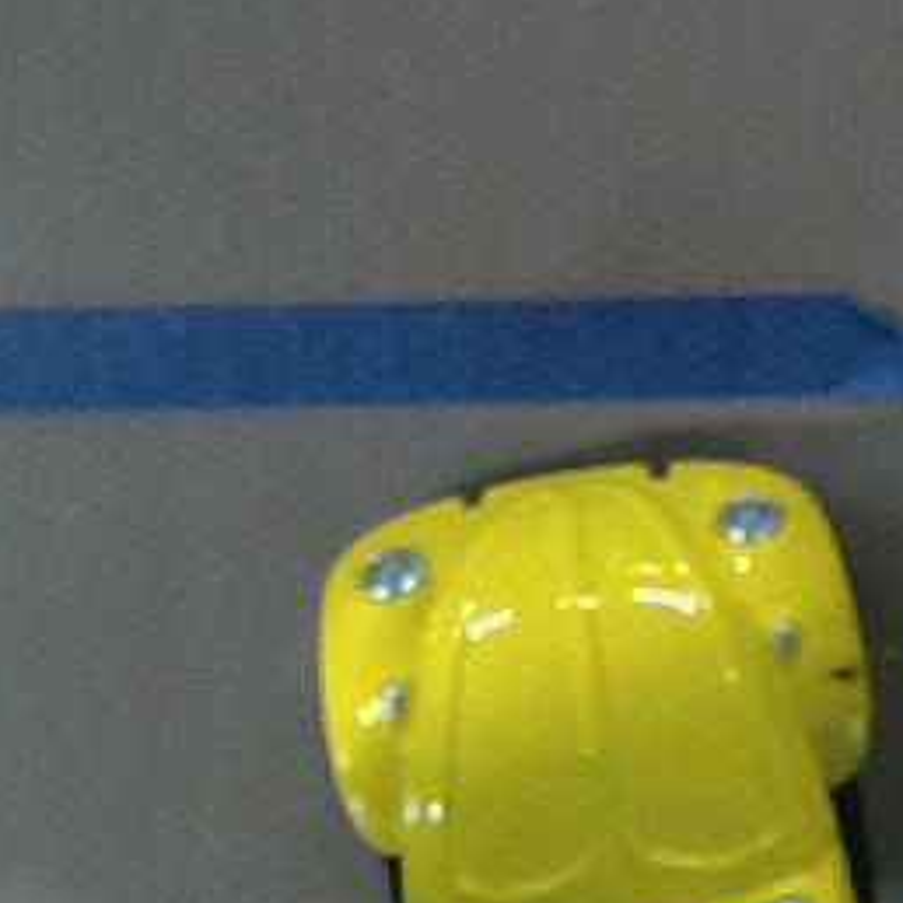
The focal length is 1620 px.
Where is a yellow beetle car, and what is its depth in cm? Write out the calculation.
Location: (603, 873)
Endpoints: (397, 886), (849, 834)
Size in the image = √((849 - 397)² + (886 - 834)²) = 455 px
Physical size ≈ 3.9 cm
Depth = focal length · physical size / size in the image = 1620 · 3.9 / 455 = 13.9 cm
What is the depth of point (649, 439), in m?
0.161
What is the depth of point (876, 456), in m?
0.161
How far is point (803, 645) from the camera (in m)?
0.142
